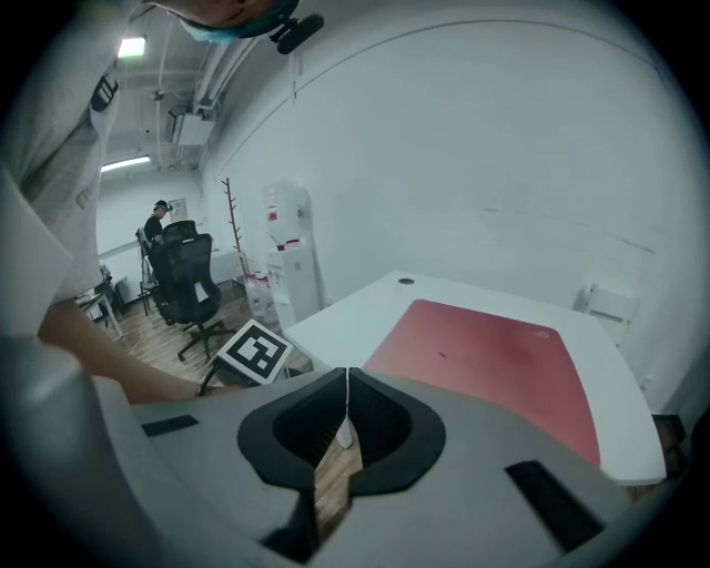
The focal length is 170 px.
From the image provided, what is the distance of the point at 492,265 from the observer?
2.023 ft

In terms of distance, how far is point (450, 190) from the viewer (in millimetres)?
620

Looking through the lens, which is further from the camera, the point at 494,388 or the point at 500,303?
the point at 500,303

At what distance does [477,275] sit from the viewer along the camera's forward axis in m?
0.666

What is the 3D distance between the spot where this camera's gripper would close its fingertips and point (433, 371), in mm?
239

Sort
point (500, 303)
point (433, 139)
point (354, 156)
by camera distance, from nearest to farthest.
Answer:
point (500, 303), point (433, 139), point (354, 156)

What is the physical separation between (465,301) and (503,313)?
123 millimetres

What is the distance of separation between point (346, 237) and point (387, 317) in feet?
2.325

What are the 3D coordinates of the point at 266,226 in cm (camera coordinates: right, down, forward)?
(-61.1, -40.2, 107.5)

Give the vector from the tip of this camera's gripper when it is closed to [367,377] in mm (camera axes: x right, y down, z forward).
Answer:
(16, 3, -15)

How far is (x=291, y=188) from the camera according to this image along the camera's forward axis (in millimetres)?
1020

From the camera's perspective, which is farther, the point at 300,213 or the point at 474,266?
the point at 300,213

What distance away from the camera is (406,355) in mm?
306

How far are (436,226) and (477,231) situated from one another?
7.28 inches

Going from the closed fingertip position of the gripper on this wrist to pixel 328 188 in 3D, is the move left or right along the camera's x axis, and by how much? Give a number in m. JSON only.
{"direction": "left", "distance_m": 0.148}

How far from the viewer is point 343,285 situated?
3.799 feet

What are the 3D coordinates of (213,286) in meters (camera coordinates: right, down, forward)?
(-1.121, 0.024, 1.117)

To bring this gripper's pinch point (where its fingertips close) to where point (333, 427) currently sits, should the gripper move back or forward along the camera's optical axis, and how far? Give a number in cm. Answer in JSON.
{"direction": "back", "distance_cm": 2.3}

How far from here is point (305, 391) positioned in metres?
0.076

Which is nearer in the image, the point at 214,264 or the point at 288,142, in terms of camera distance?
the point at 288,142

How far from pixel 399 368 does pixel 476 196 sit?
740 millimetres

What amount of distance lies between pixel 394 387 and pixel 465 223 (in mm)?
793

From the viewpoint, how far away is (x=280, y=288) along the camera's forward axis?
3.826ft

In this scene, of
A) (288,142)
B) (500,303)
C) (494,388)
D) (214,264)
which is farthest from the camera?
(214,264)

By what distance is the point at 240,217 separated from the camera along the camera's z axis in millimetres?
1828

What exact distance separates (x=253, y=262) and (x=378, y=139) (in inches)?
74.07

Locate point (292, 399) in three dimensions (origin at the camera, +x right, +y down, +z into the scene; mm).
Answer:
(-28, 54, 66)
